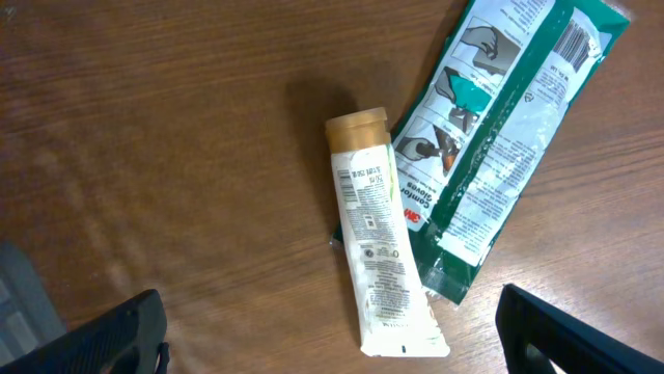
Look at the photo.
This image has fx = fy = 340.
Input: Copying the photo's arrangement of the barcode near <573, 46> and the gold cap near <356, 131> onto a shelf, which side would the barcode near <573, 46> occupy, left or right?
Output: right
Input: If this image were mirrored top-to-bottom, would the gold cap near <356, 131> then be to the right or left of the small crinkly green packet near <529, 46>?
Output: left
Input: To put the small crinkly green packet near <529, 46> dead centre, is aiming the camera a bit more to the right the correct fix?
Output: yes
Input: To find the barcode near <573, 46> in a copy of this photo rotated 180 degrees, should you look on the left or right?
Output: left
